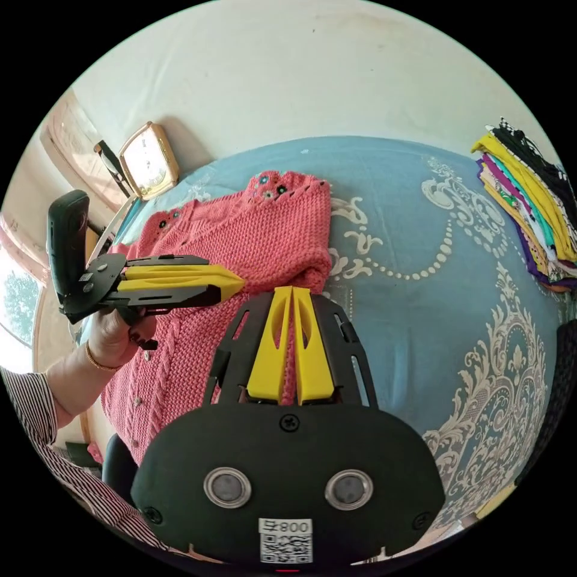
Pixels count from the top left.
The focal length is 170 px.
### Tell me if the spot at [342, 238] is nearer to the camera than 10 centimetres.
Nope.

